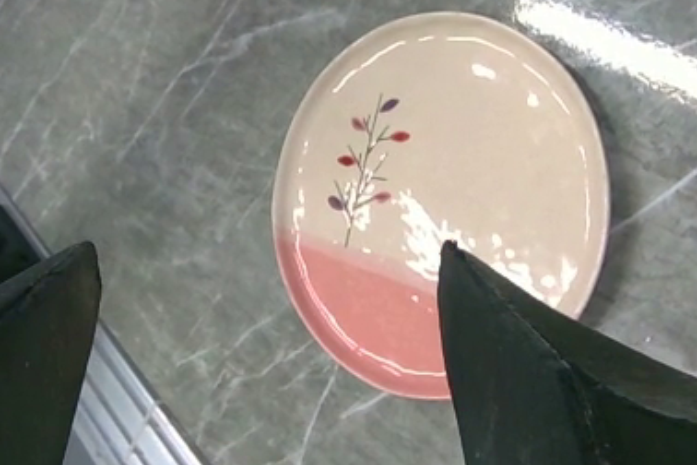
<question>Tell me the sideways distance I'd have to cover to line up with the plate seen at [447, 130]. In centimeters, please. Use signs: + is left.</question>
<answer>-8.9</answer>
<question>Would moving the gripper 10 centimetres in its pointing direction leave it still before the plate?</question>
<answer>yes</answer>
